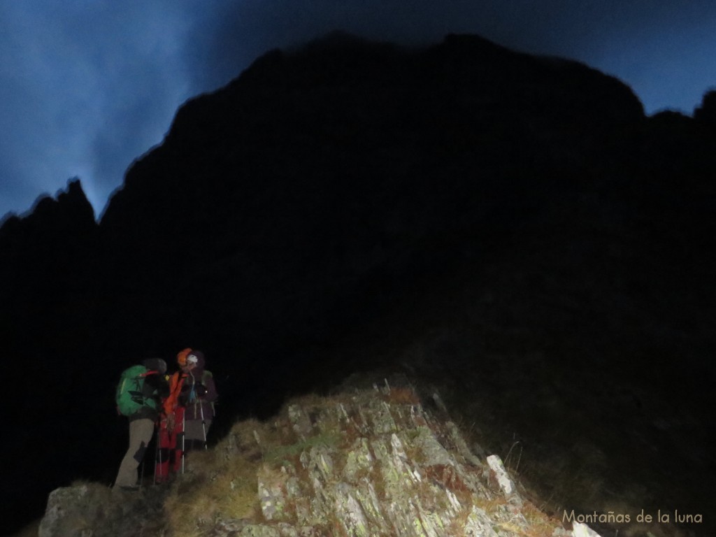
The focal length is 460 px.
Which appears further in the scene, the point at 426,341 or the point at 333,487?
the point at 426,341

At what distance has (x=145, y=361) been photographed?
10.4m

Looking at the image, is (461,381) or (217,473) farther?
(461,381)

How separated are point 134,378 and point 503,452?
29.8ft

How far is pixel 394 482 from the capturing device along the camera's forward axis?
335 inches

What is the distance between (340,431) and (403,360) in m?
7.36

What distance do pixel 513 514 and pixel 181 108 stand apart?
6460cm

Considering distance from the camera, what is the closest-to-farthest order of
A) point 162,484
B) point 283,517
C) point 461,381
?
point 283,517
point 162,484
point 461,381

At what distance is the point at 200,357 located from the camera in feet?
35.2

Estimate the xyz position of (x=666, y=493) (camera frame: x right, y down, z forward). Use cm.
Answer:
(778, 568, 1162)

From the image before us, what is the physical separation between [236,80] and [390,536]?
6241cm

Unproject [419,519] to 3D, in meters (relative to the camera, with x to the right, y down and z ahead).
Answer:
(1.03, 4.19, 7.69)

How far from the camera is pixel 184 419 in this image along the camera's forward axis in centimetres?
1058

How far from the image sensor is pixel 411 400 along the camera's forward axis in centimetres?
1150

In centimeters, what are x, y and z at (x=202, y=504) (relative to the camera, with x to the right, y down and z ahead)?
(-285, 433, 846)

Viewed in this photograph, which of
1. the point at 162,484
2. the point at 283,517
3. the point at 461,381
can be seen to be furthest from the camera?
the point at 461,381

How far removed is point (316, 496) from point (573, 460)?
778 cm

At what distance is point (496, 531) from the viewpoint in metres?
7.43

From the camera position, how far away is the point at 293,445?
9.83m

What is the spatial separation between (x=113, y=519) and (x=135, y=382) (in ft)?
8.73

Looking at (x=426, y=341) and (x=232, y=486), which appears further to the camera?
(x=426, y=341)

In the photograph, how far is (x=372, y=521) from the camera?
25.9 feet

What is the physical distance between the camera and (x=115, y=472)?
24641mm
